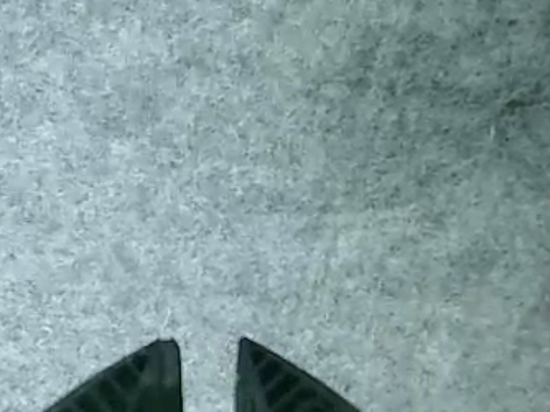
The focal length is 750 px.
Distance of point (297, 25) relative to point (168, 284)? I need it in centimeters. Format: JSON

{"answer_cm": 7.0}

Is point (10, 249) out past 7 centimetres from the camera? Format: JSON

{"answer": true}

the camera and point (303, 40) less than 9 centimetres apart? Format: JSON

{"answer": false}

Distance from point (10, 249) to point (458, 20)? I need it in centimeters. Format: JSON

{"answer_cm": 12.0}

what is distance of point (168, 284) to the camera
I need it in centimeters. Format: JSON

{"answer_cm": 18.6}

Point (488, 165) is how far from the camera? I need it in centimeters. Format: JSON

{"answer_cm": 19.2}

